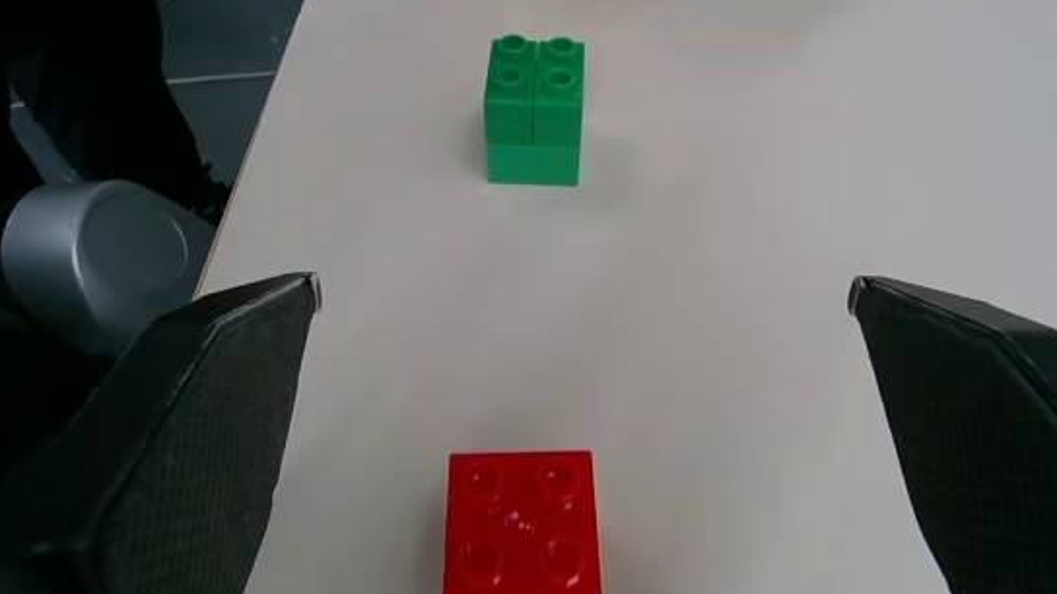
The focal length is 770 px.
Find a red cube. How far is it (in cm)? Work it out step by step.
Position in the image: (521, 575)
Edge pixels: (445, 546), (599, 546)
Size in the image = 599 - 445 = 154 px
Physical size ≈ 3.0 cm
Depth = focal length × physical size / size in the image = 770 × 3.0 / 154 = 15.0 cm
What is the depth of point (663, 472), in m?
0.191
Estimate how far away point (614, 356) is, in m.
0.215
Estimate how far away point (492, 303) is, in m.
0.227
